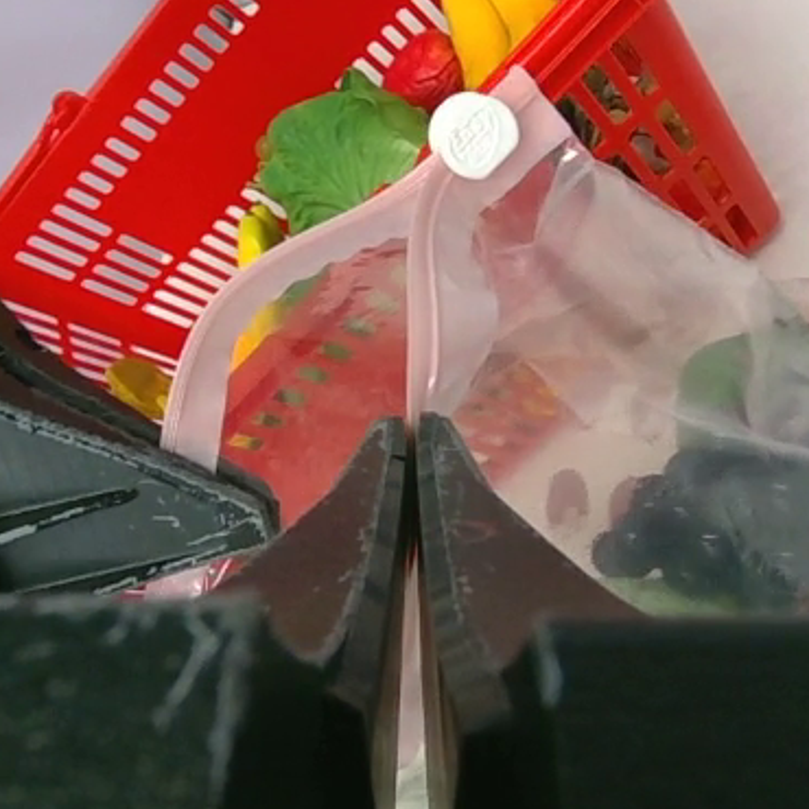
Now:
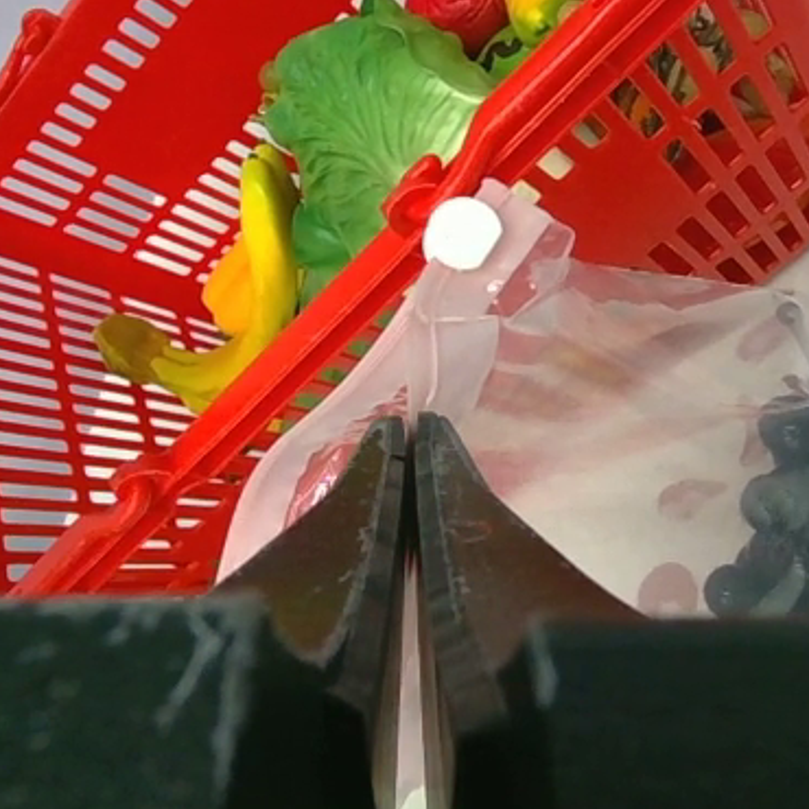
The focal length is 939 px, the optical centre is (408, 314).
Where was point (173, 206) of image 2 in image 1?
[178, 264]
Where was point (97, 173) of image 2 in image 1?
[112, 234]
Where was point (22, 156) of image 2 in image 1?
[47, 217]
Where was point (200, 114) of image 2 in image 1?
[203, 182]
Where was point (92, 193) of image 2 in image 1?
[108, 251]
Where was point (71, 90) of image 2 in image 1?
[92, 160]
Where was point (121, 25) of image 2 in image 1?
[137, 104]
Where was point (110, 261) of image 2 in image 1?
[121, 312]
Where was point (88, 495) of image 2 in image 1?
hidden
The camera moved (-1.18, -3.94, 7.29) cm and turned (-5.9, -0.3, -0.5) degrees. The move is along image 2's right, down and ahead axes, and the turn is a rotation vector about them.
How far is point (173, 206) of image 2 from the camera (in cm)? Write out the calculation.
Same point in image 1: (178, 264)
Lens distortion: small
With the camera's turn undone = (178, 264) rotated by (5.9, 0.3, 0.5) degrees = (182, 164)
Shift in y = 164 - 206 = -42 px
Pixels from centre = 164 - 314 = -150 px
Depth = (focal length * move down - pixels from centre * move ahead) / shift = (939 * (-3.94) - (-150) * 7.29) / (-42) = (-3699.66 - (-1093.5)) / (-42) = -2606.16 / (-42) = 62.1 cm
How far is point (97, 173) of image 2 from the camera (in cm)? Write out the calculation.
Same point in image 1: (112, 234)
Lens distortion: small
With the camera's turn undone = (112, 234) rotated by (5.9, 0.3, 0.5) degrees = (114, 133)
Shift in y = 133 - 173 = -40 px
Pixels from centre = 133 - 314 = -181 px
Depth = (focal length * move down - pixels from centre * move ahead) / shift = (939 * (-3.94) - (-181) * 7.29) / (-40) = (-3699.66 - (-1319.49)) / (-40) = -2380.17 / (-40) = 59.5 cm
